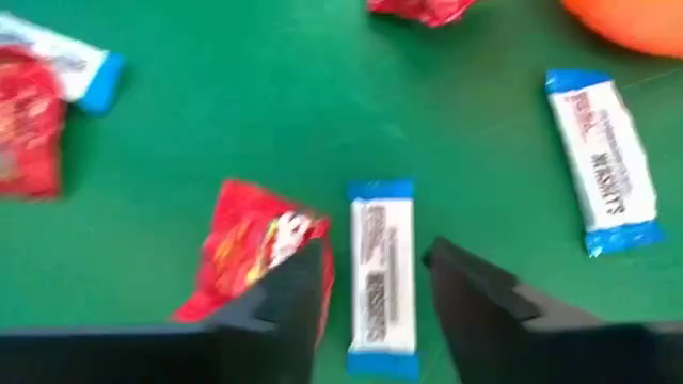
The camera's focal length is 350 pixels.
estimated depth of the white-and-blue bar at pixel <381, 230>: 172mm
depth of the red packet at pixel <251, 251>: 164mm
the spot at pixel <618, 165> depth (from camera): 168mm
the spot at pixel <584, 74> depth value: 178mm
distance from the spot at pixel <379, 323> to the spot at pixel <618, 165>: 140mm
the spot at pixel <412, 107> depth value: 185mm
